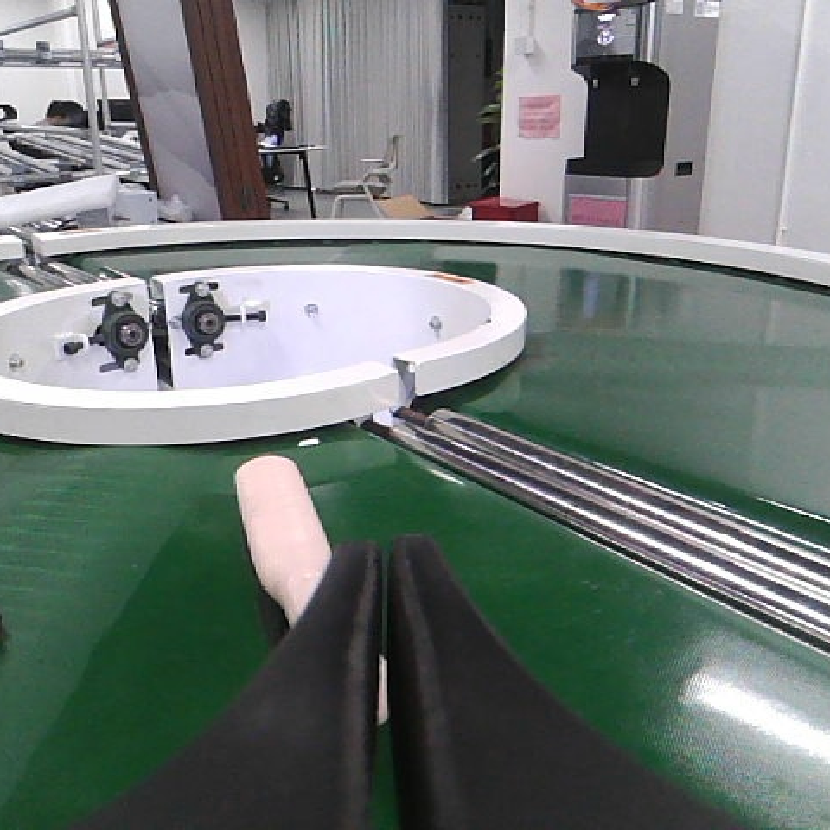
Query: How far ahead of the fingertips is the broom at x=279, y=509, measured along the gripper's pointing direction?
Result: 0.30m forward.
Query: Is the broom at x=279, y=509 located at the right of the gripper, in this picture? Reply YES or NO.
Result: NO
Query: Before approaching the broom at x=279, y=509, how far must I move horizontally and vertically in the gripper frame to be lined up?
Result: 0.05m left and 0.15m down.
